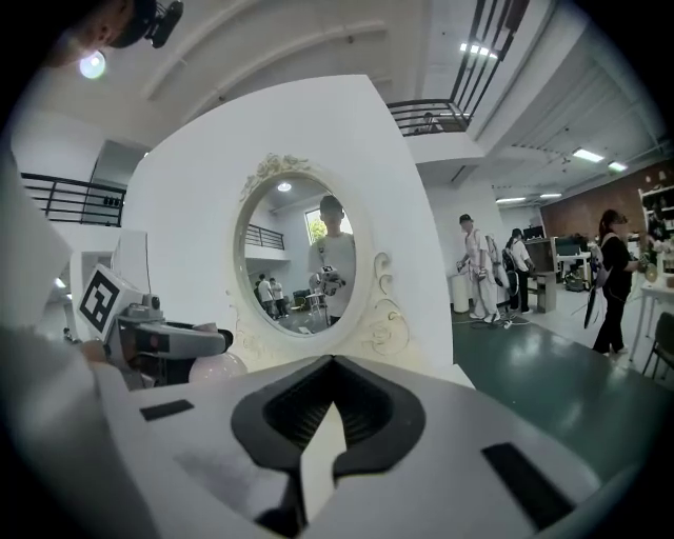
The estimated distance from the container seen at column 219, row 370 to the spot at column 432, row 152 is 255 centimeters.
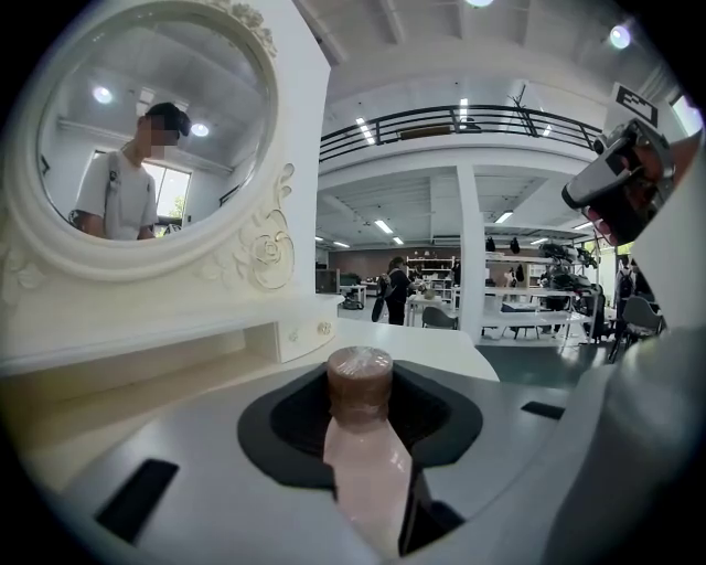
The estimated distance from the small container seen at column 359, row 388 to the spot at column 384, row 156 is 271 centimeters.
